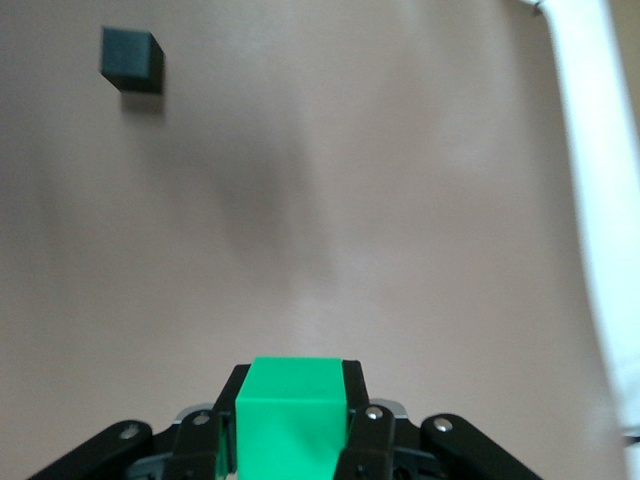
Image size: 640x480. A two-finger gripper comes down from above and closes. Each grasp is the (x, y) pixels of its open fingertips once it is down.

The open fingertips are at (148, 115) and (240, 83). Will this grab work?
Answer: No

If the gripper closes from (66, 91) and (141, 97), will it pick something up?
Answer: No

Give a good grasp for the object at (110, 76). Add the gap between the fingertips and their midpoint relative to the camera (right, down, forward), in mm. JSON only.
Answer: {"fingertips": [[95, 67], [179, 70]], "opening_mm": 66, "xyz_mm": [-150, -140, 311]}

